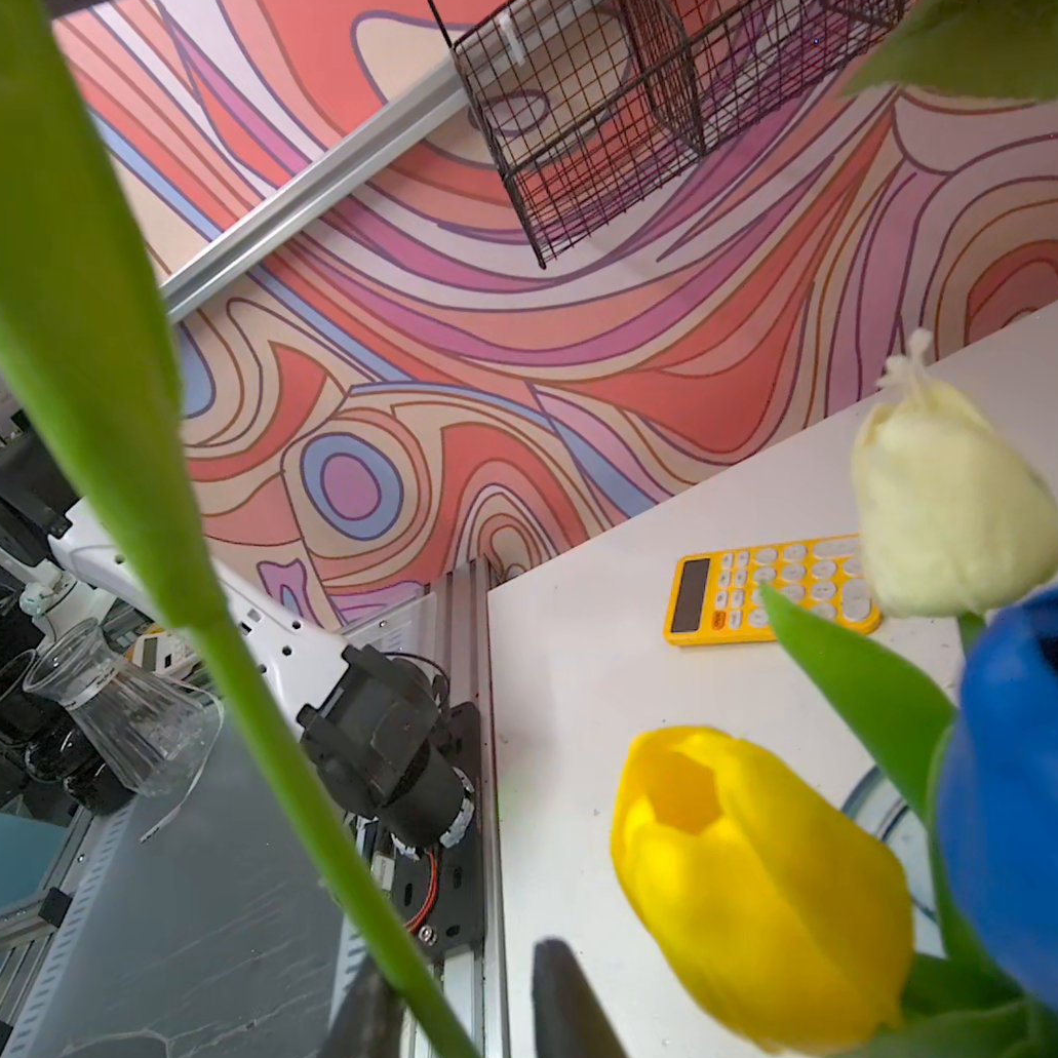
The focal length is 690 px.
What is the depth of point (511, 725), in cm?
56.5
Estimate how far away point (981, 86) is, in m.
0.174
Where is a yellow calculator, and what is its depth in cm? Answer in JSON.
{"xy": [815, 572], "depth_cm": 48.7}
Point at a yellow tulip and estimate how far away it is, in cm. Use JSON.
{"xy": [767, 892], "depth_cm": 8.2}
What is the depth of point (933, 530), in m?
0.125
